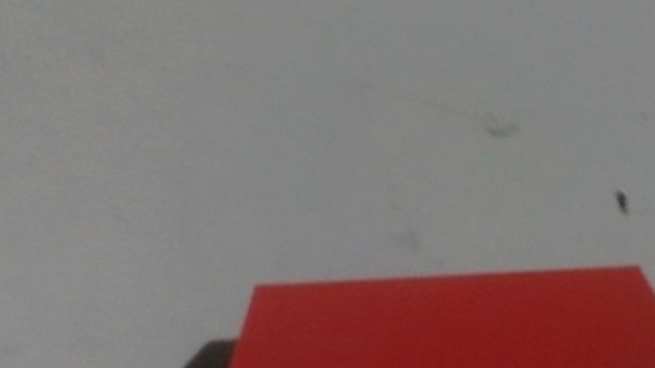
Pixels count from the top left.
**How far into the scene is the point at (625, 319), counting from the camera?**
Judging by eye, the point at (625, 319) is 0.105 m from the camera.

**Compute the depth of the point at (243, 138) in camera coordinates.**
Seen from the camera, the point at (243, 138) lies at a depth of 0.217 m.

**Tell me how far into the scene the point at (237, 46) sits, measured from the camera.**
Relative to the camera, the point at (237, 46) sits at a depth of 0.213 m.

**Guess how far the point at (398, 25) is from the lens.**
Relative to the camera, the point at (398, 25) sits at a depth of 0.208 m.

**What's the z-distance of the point at (111, 242) from the camera?**
From the lens, the point at (111, 242) is about 0.224 m away.

**Find the distance between the point at (19, 283) and the camera.**
The distance from the camera to the point at (19, 283) is 0.228 m.

**What distance is the point at (139, 178) from the camera at?**
In camera coordinates, the point at (139, 178) has a depth of 0.221 m.

